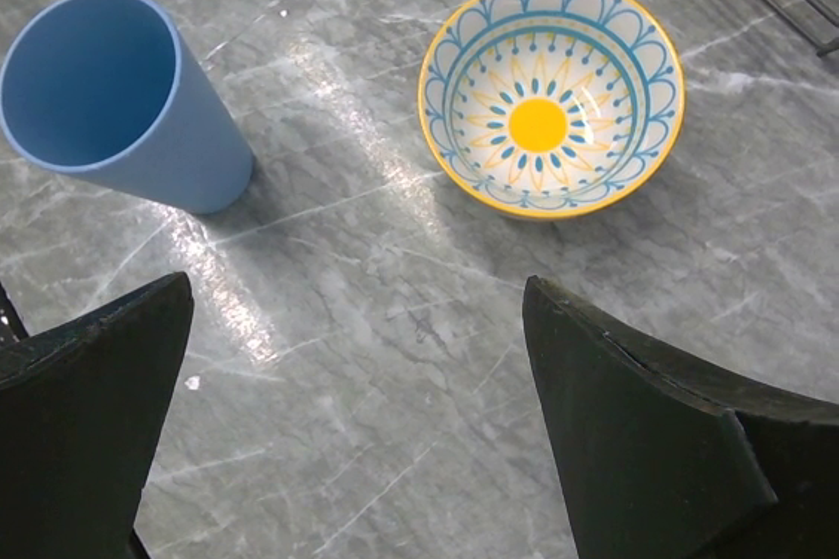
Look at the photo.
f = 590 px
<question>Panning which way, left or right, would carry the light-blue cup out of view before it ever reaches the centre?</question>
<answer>right</answer>
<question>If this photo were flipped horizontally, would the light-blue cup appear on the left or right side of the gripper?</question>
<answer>right</answer>
